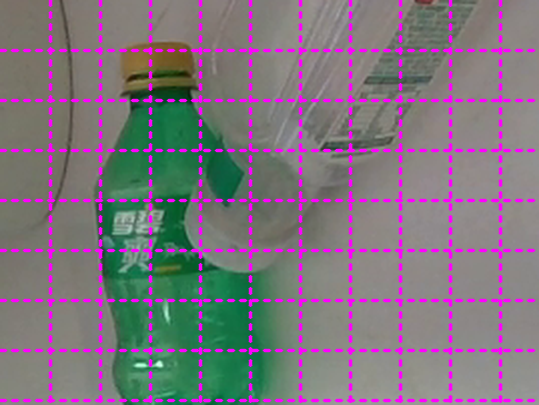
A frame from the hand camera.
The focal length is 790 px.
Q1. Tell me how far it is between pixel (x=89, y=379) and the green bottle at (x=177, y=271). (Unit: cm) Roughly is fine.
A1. 24 centimetres

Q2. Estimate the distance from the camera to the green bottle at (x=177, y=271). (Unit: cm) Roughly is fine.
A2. 32 centimetres

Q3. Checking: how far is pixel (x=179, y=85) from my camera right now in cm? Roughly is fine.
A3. 33 centimetres

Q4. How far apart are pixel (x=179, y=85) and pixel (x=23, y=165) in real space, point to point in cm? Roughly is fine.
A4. 20 centimetres

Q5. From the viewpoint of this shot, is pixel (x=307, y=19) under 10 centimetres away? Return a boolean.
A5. false

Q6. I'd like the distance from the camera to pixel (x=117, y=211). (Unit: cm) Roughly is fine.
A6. 32 centimetres

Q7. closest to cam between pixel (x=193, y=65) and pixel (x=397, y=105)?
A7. pixel (x=397, y=105)

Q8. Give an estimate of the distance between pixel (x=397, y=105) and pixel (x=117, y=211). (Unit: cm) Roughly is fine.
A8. 13 centimetres

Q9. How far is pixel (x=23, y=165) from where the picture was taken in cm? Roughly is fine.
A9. 50 centimetres

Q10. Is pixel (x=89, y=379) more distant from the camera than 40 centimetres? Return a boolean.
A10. true

